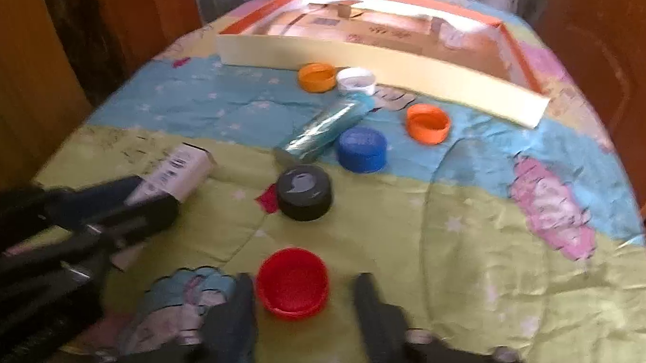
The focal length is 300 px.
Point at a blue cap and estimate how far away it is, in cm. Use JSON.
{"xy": [361, 148], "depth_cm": 16.0}
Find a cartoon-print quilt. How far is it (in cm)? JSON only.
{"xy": [504, 234], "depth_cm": 13.5}
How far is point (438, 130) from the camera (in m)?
0.171
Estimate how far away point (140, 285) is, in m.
0.132
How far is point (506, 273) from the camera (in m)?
0.122
